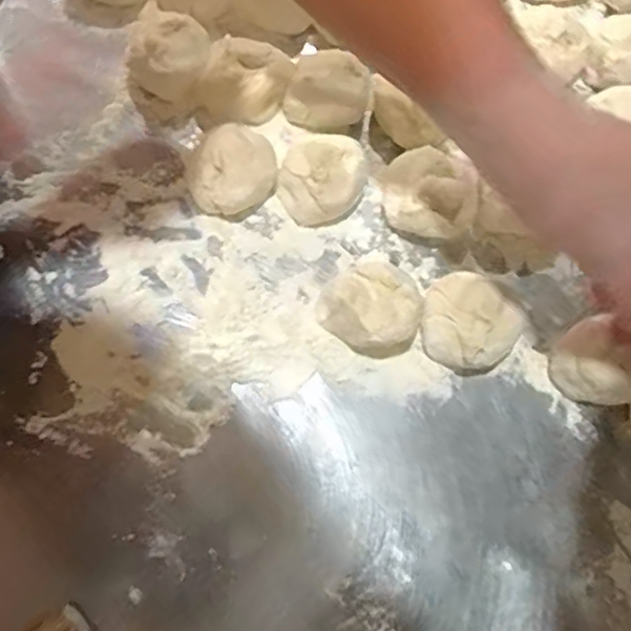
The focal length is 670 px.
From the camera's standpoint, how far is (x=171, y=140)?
406 mm

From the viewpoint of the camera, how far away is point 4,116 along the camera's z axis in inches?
15.62

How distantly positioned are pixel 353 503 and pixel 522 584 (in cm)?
8.5

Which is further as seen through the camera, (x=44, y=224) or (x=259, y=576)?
(x=44, y=224)

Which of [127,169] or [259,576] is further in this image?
[127,169]

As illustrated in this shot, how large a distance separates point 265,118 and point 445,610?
0.285 metres

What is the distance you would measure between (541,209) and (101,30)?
305mm

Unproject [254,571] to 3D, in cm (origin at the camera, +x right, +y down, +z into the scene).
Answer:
(-3.2, 12.4, 34.3)

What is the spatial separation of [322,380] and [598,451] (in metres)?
0.144

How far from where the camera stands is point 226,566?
1.125 feet

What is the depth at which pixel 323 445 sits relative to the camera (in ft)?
1.208

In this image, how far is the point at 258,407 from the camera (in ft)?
1.206

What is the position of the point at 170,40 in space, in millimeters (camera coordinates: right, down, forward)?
(-87, -166, 386)

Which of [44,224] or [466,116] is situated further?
[44,224]

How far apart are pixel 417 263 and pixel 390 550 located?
15.6 centimetres

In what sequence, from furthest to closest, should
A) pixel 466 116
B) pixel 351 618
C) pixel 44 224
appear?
1. pixel 44 224
2. pixel 351 618
3. pixel 466 116

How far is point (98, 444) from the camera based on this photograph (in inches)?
13.82

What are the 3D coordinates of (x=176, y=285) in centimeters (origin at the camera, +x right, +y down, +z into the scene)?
(-8.0, -1.8, 38.0)

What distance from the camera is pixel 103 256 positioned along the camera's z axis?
1.243 ft

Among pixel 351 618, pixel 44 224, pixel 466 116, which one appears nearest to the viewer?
pixel 466 116

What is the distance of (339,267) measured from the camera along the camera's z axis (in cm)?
39.9

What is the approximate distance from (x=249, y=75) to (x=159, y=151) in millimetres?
73

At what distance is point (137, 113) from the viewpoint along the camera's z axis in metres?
0.406
